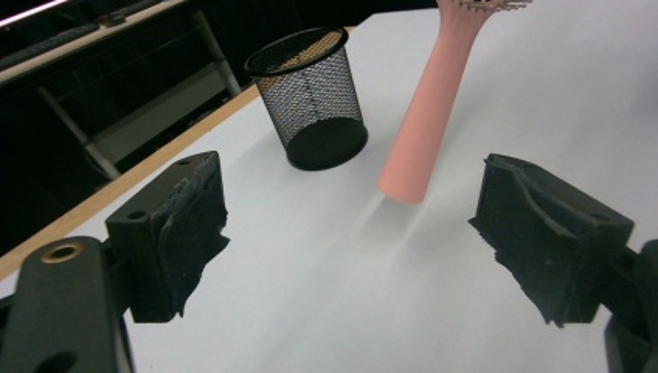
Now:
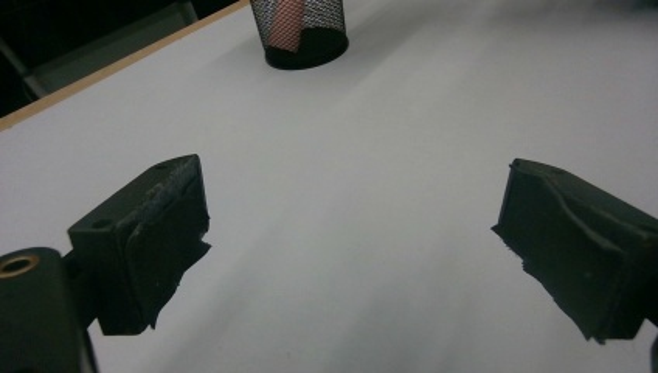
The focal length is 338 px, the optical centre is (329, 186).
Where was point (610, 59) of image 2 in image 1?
[656, 152]
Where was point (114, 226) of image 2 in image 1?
on the gripper
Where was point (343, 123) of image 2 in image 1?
[364, 241]
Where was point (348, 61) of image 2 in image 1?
[368, 157]
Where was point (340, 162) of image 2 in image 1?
[362, 295]
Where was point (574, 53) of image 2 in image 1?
[612, 143]
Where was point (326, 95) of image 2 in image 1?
[347, 203]
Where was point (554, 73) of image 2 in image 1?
[590, 172]
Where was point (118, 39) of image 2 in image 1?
[163, 101]
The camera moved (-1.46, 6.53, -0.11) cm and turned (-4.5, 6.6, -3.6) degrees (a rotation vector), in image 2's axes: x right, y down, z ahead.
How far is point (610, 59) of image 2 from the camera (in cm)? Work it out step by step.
Same point in image 1: (656, 152)
Lens distortion: small
Without the rotation = (656, 152) rotated by (4.5, -6.6, 3.6) degrees = (592, 147)
Shift in y = 147 − 59 = 88 px
Pixels from centre = 147 − 186 = -39 px
Depth = (focal length × move down − pixels from centre × move ahead) / shift = (338 × 6.53 − (-39) × (-0.11)) / 88 = (2207.14 − 4.29) / 88 = 2202.85 / 88 = 25.0 cm
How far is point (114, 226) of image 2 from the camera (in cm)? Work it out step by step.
Same point in image 1: it moves with the camera, so can't triangulate
Estimated depth ≈ 6.2 cm
